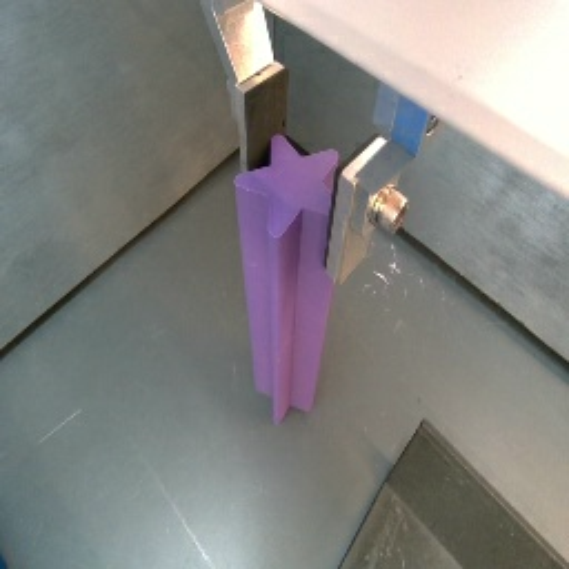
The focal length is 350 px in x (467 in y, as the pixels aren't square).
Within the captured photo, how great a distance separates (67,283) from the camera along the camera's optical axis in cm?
27.9

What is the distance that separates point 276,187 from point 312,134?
24.1 centimetres

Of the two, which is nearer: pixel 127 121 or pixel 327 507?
pixel 327 507

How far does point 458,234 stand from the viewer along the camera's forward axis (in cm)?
29.3

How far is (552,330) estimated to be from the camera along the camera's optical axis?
26.3 cm

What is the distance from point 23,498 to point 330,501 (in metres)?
0.197

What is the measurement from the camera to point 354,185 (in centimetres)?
10.0

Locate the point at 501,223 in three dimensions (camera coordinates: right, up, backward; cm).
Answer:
(18.0, 3.8, -27.7)

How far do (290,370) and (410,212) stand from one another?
176mm

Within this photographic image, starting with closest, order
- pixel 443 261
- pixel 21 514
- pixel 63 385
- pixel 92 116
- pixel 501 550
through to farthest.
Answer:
pixel 501 550 → pixel 21 514 → pixel 63 385 → pixel 92 116 → pixel 443 261

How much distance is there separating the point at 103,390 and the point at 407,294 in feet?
0.811

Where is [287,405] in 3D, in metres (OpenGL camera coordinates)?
(0.007, -0.061, -0.240)

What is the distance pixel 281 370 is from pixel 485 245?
0.198 meters

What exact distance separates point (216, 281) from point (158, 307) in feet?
0.164

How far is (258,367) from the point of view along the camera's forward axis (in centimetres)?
22.6

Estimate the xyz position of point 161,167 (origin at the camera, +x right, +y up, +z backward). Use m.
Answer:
(-0.106, 0.081, -0.316)

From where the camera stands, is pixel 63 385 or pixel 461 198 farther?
pixel 461 198

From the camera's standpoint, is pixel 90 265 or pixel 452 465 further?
pixel 90 265

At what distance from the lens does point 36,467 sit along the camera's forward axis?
0.753 feet

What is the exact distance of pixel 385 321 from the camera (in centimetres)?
28.3

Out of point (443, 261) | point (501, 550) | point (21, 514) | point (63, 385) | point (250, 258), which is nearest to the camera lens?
point (250, 258)

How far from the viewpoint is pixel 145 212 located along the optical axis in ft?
1.019

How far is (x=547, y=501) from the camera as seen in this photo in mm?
226
